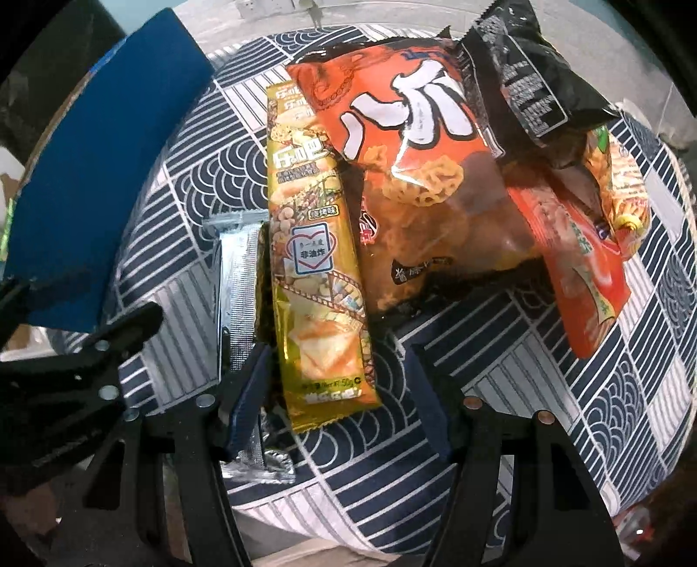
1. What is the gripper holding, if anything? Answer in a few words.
Nothing is being held.
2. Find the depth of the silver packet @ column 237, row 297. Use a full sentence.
Measured from the camera, the silver packet @ column 237, row 297 is 12.2 cm away.
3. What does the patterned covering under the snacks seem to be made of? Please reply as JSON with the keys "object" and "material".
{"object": "patterned covering", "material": "fabric"}
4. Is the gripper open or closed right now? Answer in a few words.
It is open.
